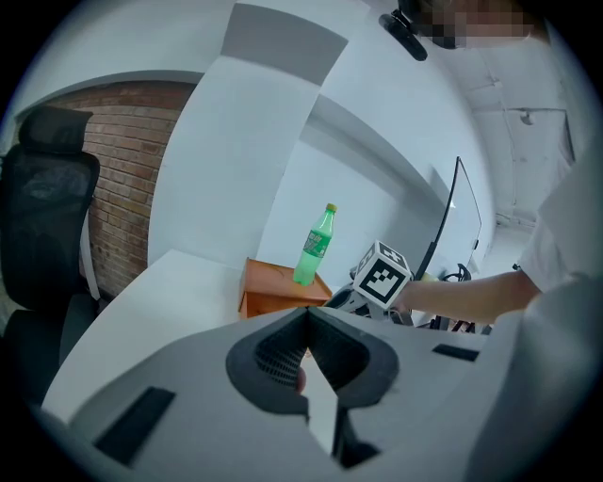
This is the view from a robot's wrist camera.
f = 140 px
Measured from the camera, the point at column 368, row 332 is 61 millimeters away.
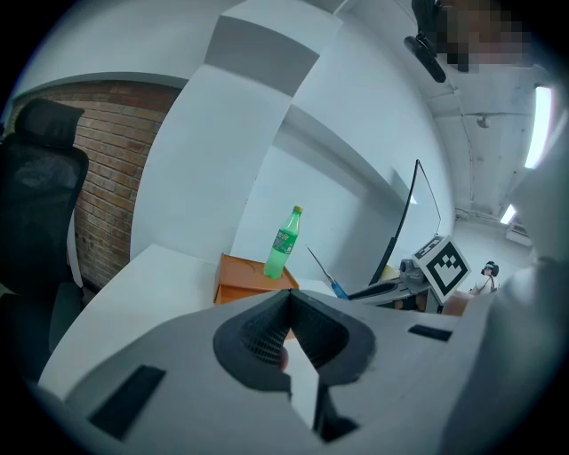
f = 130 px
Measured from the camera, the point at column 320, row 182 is 727 millimeters away.
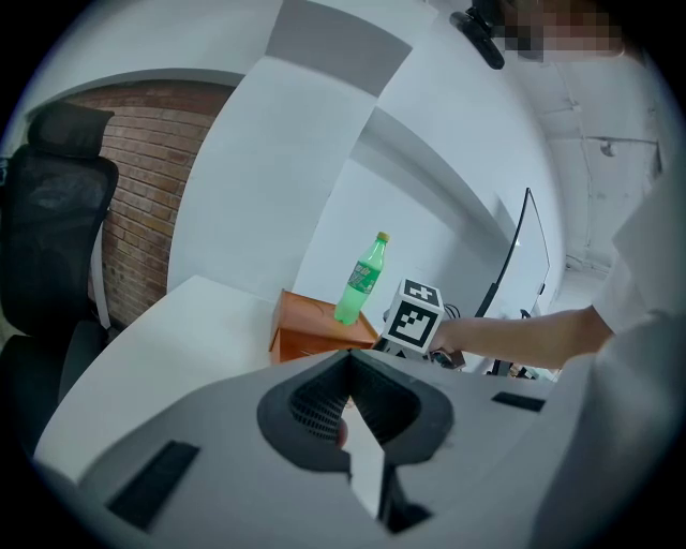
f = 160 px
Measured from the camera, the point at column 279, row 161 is 359 millimeters away.
